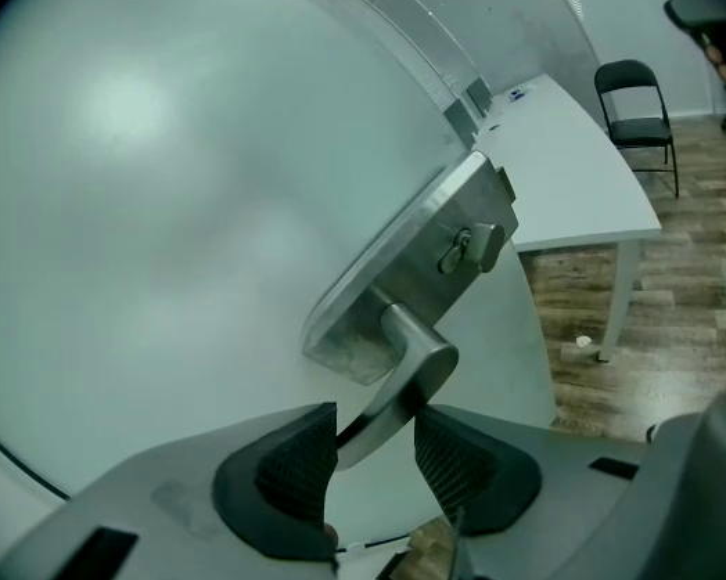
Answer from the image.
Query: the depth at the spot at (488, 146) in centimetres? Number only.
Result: 83.4
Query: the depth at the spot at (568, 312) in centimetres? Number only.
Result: 76.7
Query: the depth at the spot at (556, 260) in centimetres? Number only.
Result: 95.6
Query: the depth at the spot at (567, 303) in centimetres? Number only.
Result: 79.2
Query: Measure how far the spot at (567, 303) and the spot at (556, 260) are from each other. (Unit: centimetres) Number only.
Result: 31.2
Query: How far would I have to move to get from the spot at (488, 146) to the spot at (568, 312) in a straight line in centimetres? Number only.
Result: 91.9
